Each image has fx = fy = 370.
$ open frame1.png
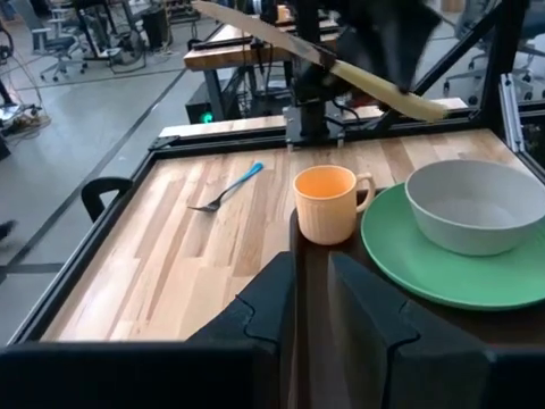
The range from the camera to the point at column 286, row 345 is 68 mm.
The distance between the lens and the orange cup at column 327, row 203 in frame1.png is 476 mm.
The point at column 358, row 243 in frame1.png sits 521 mm from the camera.
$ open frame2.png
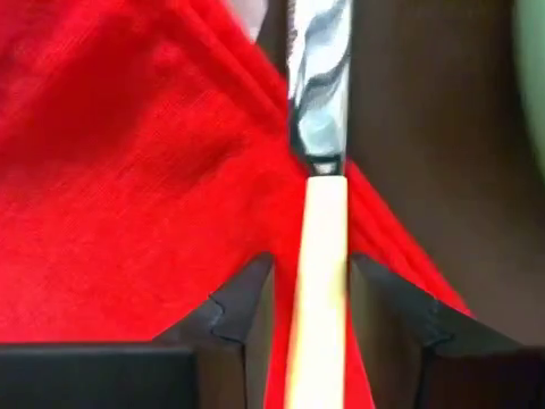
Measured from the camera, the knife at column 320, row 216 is 101 mm away.
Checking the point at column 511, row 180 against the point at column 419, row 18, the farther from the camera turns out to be the point at column 511, row 180.
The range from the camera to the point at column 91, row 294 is 104 mm.
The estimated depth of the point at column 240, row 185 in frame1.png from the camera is 707 mm.
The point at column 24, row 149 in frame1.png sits 3413 mm from the camera.
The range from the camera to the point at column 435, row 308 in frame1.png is 418 mm.
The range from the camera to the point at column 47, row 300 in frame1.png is 515 mm.
